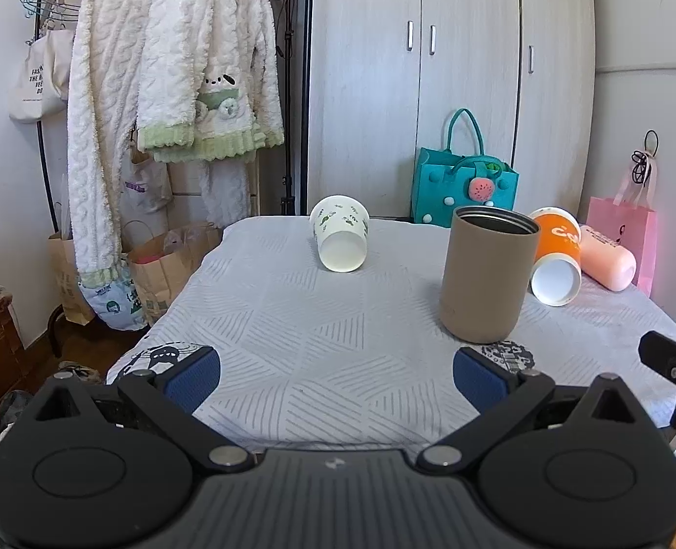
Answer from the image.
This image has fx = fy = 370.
Operator: Which is nearer to the camera, would you say: the tan cup near column 490, row 276 or the wardrobe near column 426, row 86?
Robot: The tan cup
Operator: Let me know the depth of the teal bag near column 465, row 183. Roughly is fine.
Robot: 94 cm
Operator: From this vantage point, how far off is the spot at column 387, row 208? Roughly is fine.
Robot: 118 cm
Operator: The teal bag near column 465, row 183 from the tan cup near column 490, row 276, distance? Roughly is fine.
Robot: 75 cm
Operator: What distance separates the table near column 328, row 335 from the camera? Roughly is fine.
Robot: 30 cm
